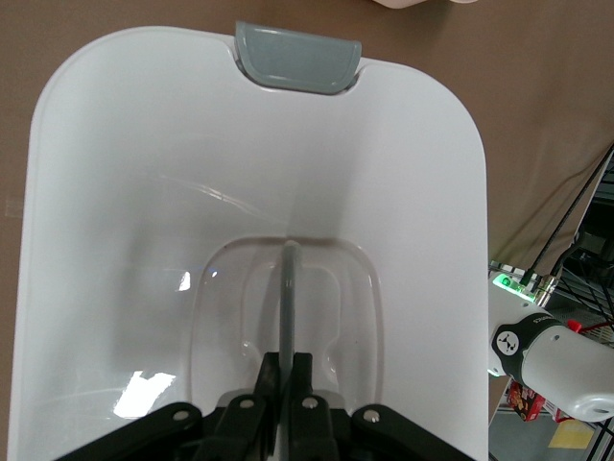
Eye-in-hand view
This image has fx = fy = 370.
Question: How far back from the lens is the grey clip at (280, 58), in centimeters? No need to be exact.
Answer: 17

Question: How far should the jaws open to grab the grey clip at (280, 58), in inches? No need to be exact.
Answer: 1

